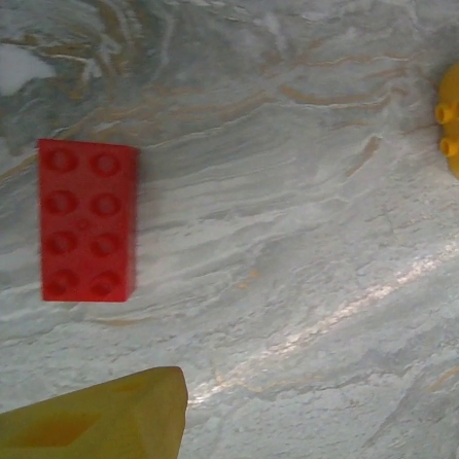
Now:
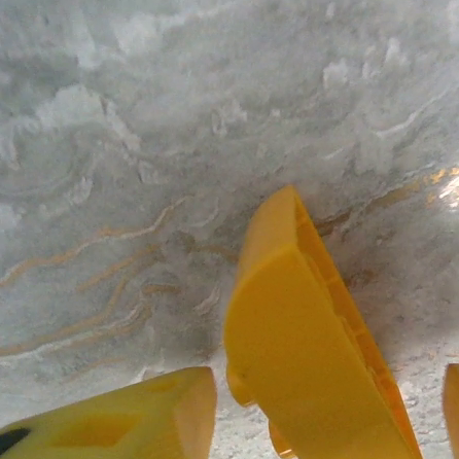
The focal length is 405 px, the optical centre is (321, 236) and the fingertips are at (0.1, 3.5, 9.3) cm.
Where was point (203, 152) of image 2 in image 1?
[439, 33]
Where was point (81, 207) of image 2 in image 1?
[384, 39]
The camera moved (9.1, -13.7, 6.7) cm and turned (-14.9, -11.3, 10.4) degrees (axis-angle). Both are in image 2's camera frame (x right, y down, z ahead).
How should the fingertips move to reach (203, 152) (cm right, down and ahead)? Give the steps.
In image 1: (439, 33)
Lens distortion: small
Without the rotation = (439, 33) rotated by (14.9, 11.3, -10.4) degrees = (505, -183)
Shift in y = -183 - 152 = -335 px
Pixels from centre = -183 - 236 = -419 px
Depth = (focal length · move down - pixels from centre · move ahead) / shift = (405 · (-13.7) - (-419) · 6.7) / (-335) = (-5548.5 - (-2807.3)) / (-335) = -2741.2 / (-335) = 8.2 cm
Right of the camera = (x - centre x) · depth / focal length = (203 - 321) · 8.2 / 405 = -2.4 cm
Down from the camera = (y - centre y) · depth / focal length = (152 - 236) · 8.2 / 405 = -1.7 cm
Offset = (right, down, depth) - fingertips = (-2.4, -1.7, 8.2) - (0.1, 3.5, 9.3) = (-2.5, -5.2, -1.1) cm
Would closing now pinch that exact spot? no
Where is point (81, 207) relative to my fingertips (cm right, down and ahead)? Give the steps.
In image 1: (384, 39)
Lens distortion: small
Without the rotation = (384, 39) rotated by (14.9, 11.3, -10.4) degrees = (433, -148)
Shift in y = -148 - 207 = -355 px
Pixels from centre = -148 - 236 = -384 px
Depth = (focal length · move down - pixels from centre · move ahead) / shift = (405 · (-13.7) - (-384) · 6.7) / (-355) = (-5548.5 - (-2572.8)) / (-355) = -2975.7 / (-355) = 8.4 cm
Right of the camera = (x - centre x) · depth / focal length = (81 - 321) · 8.4 / 405 = -5.0 cm
Down from the camera = (y - centre y) · depth / focal length = (207 - 236) · 8.4 / 405 = -0.6 cm
Offset = (right, down, depth) - fingertips = (-5.0, -0.6, 8.4) - (0.1, 3.5, 9.3) = (-5.1, -4.1, -0.9) cm
Would closing now pinch that exact spot? no
